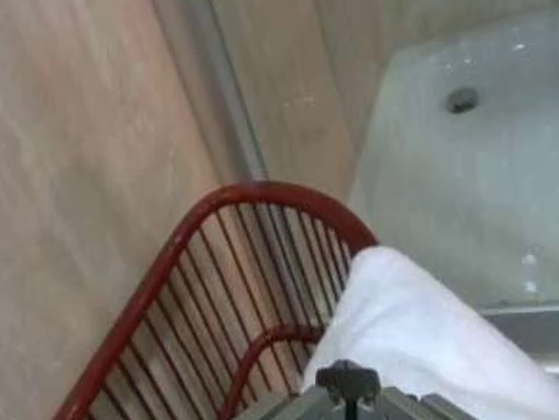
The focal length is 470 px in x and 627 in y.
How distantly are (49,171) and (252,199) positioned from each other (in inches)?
5.92

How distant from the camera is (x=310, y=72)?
0.431 metres

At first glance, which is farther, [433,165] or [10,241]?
[433,165]

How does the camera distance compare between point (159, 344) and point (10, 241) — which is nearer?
point (10, 241)

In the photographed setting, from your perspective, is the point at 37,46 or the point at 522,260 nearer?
the point at 37,46

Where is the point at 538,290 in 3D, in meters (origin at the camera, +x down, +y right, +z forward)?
(0.059, 0.255, 0.436)

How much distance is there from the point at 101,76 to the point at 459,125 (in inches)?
11.85

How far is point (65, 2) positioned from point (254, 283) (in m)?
0.249

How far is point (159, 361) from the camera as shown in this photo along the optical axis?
40.2 centimetres

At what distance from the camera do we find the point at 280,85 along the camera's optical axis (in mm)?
444

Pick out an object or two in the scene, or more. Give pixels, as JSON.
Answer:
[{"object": "towel", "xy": [473, 379]}]

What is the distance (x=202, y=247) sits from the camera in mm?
446

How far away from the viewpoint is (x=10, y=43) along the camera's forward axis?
323 mm

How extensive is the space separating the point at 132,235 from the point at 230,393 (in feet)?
0.494

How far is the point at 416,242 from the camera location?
0.473m

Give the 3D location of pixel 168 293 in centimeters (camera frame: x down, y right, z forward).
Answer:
(5.4, -9.5, 41.4)

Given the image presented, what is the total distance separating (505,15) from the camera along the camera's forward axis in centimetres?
35.3

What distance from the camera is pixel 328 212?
1.096ft
